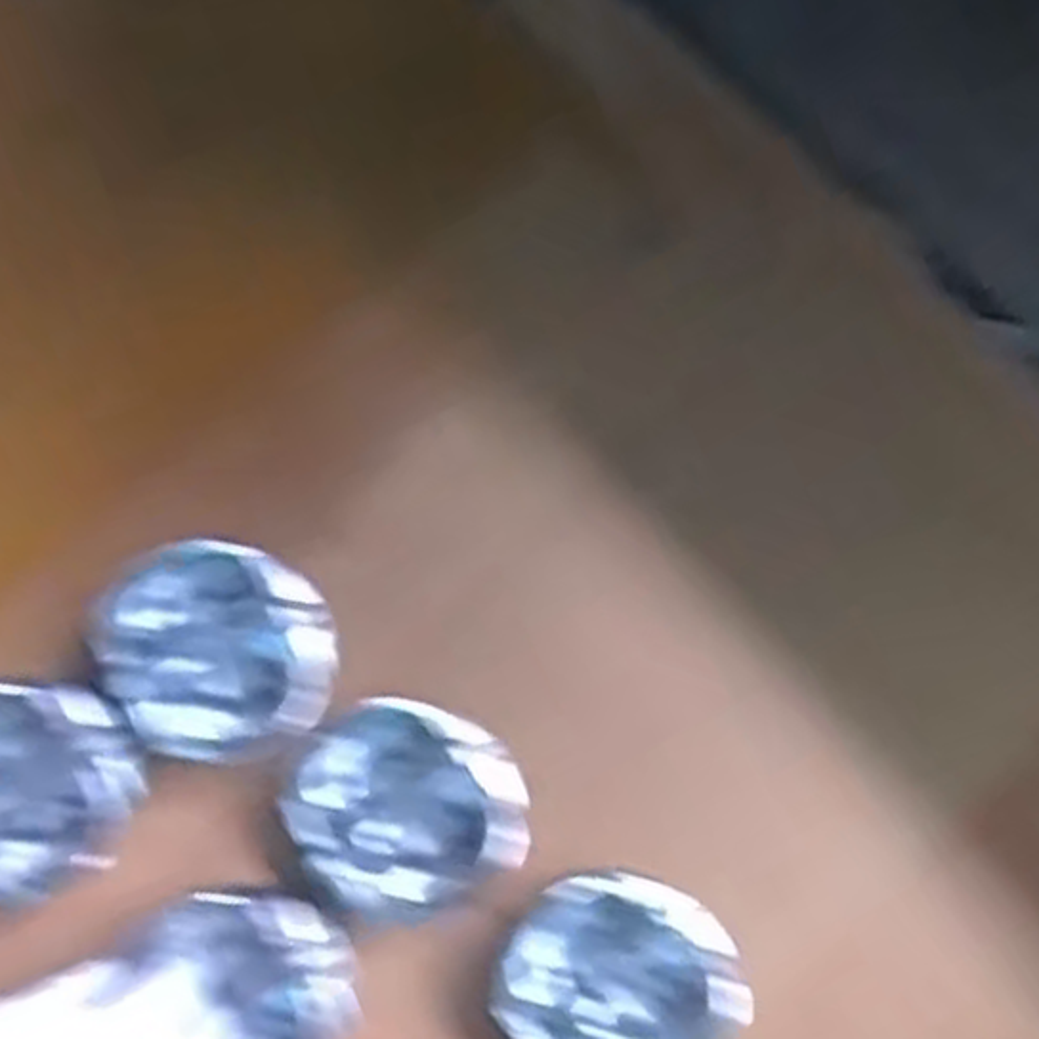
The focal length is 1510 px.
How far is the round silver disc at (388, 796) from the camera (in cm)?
61.6
